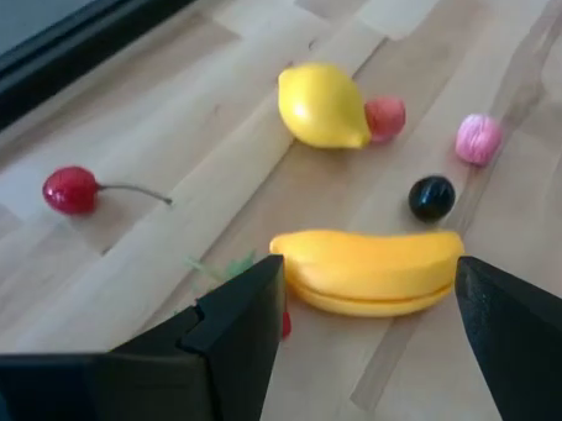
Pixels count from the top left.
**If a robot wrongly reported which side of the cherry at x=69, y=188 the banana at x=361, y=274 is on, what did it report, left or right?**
left

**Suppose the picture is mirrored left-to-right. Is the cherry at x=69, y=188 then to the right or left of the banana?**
right

